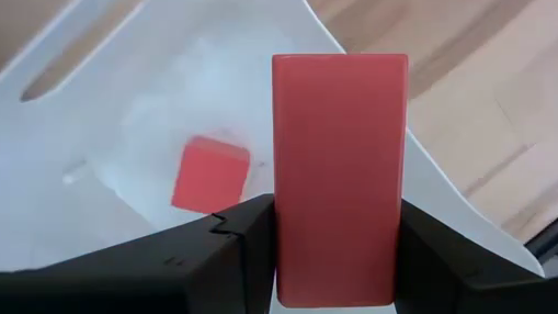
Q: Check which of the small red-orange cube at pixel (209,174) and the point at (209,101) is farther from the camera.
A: The point at (209,101)
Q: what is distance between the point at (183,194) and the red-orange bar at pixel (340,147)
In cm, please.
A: 10.8 cm
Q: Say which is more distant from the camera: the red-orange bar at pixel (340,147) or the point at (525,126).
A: The point at (525,126)
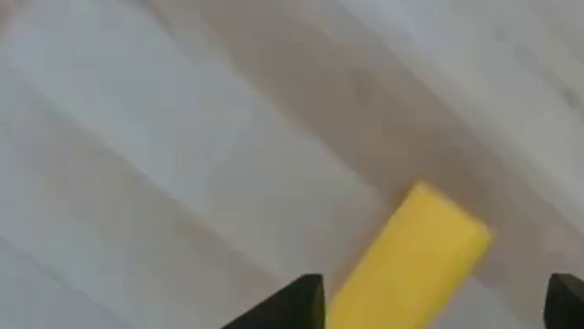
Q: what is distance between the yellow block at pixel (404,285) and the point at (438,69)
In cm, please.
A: 7.0 cm
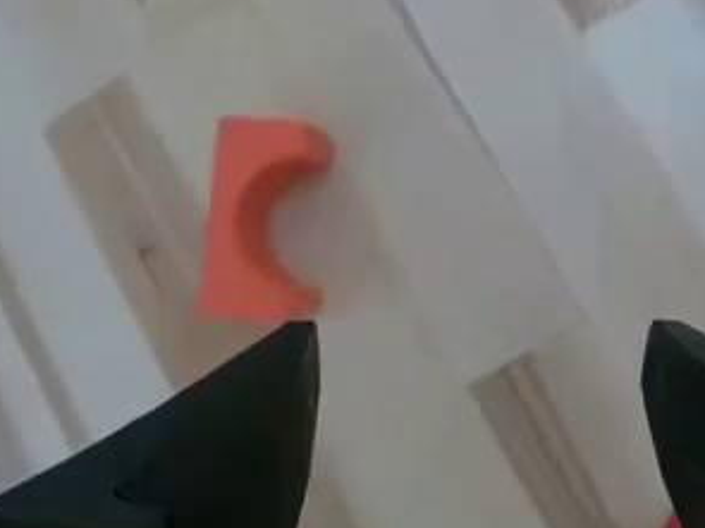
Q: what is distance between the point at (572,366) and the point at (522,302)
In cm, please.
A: 2.6 cm
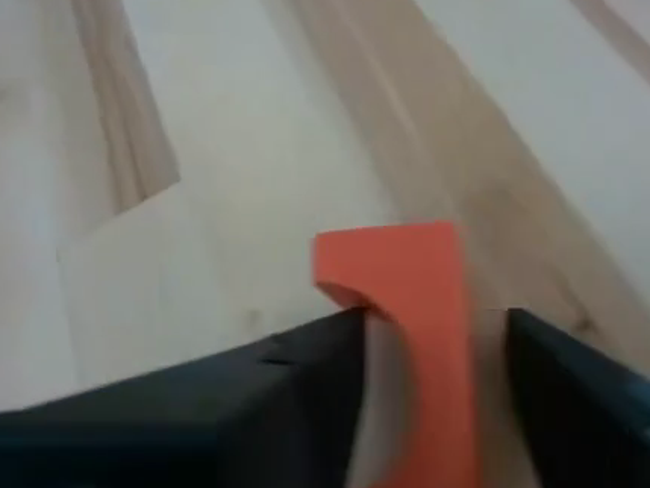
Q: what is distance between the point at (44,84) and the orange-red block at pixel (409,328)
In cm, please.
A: 14.6 cm
